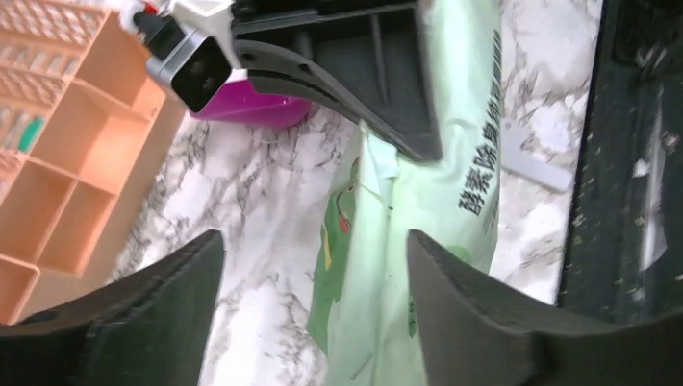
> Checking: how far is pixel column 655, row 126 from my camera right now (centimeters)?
42.0
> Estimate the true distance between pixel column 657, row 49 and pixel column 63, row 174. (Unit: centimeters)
59.7
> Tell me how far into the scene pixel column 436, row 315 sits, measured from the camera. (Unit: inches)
4.4
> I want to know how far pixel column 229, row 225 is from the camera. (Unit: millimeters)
408
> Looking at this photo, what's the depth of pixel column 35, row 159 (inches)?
13.5
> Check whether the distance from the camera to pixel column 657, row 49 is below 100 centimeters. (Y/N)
Y.
